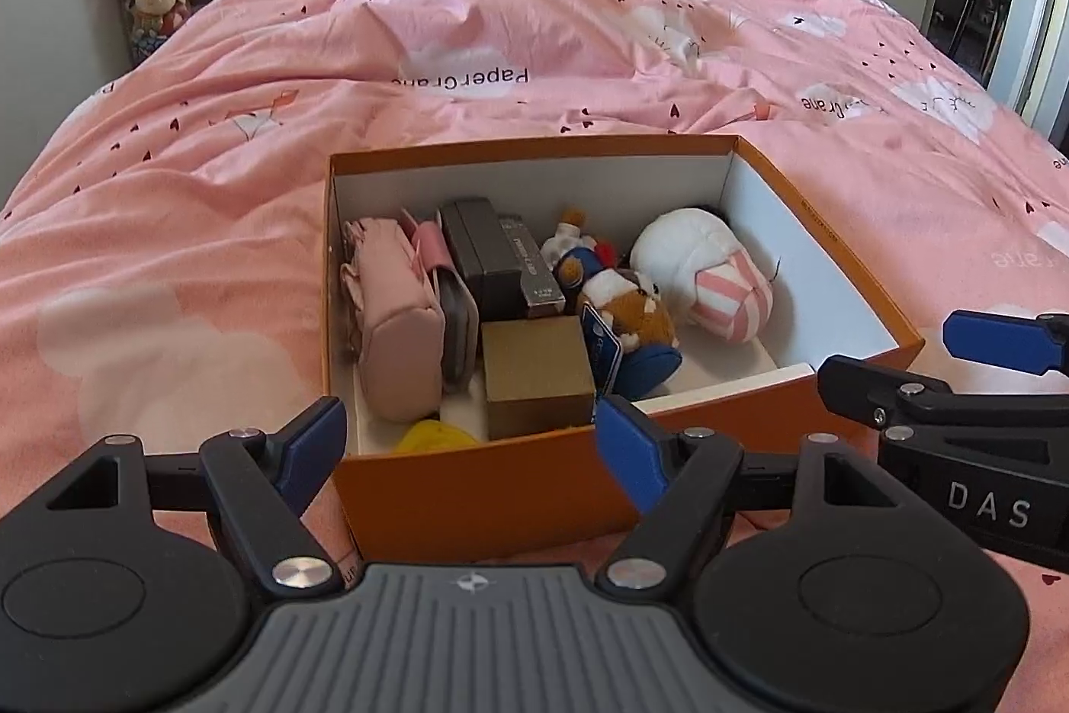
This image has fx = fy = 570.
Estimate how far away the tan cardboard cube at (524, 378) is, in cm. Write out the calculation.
True span ≈ 5.1 cm
Endpoints: (484, 382), (591, 372)
Apparent span = √((591 − 484)² + (382 − 372)²) = 107 px
Depth = focal length × true span / apparent span = 570 × 5.1 / 107 = 27.2 cm
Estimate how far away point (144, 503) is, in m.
0.07
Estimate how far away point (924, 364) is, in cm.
26.9
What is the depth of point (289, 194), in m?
0.40
